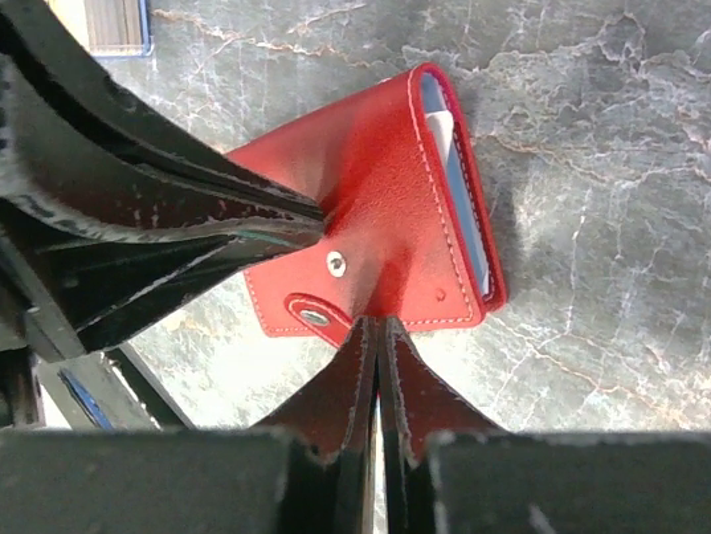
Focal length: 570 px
Query: At what distance from the camera does the spot at (295,100) appear? (Unit: cm)
Result: 21.1 centimetres
Query: Depth reading at the spot at (31,29)? (Unit: cm)
Result: 10.0 centimetres
Query: checking depth order, the spot at (440,358) or the spot at (548,33) nearer the camera?
Result: the spot at (548,33)
Query: How far is the spot at (299,406) from me, looking through this camera? (Unit: cm)
Result: 8.9 centimetres
Query: depth of the spot at (1,64)
(Unit: cm)
Result: 8.6 centimetres
Query: How much distance separates the camera from the spot at (540,289)? (Unit: cm)
Result: 16.4 centimetres
